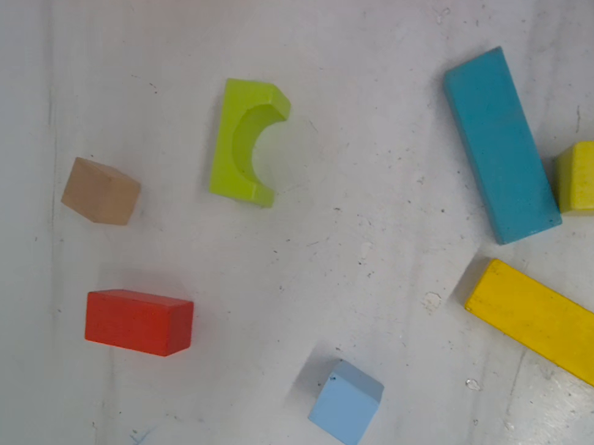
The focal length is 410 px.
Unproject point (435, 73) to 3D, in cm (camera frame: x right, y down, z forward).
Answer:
(7.6, -7.5, 23.8)

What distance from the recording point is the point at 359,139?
246 mm

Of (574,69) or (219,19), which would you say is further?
(219,19)

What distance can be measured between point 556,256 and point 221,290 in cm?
19.1

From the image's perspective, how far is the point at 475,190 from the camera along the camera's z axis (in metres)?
0.228

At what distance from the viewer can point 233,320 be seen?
0.848 ft

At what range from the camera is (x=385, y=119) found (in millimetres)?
243

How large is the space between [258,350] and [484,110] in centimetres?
17.9

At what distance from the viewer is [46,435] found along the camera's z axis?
28.9 centimetres

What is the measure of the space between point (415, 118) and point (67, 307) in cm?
26.1

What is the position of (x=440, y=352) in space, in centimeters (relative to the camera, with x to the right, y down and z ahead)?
(8.2, 6.9, 22.6)

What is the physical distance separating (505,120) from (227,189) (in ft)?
0.484

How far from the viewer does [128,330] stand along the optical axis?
244mm

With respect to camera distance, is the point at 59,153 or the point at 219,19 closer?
the point at 219,19

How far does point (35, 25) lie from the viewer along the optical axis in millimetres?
307

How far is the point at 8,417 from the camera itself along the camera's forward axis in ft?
0.978

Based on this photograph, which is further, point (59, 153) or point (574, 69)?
point (59, 153)
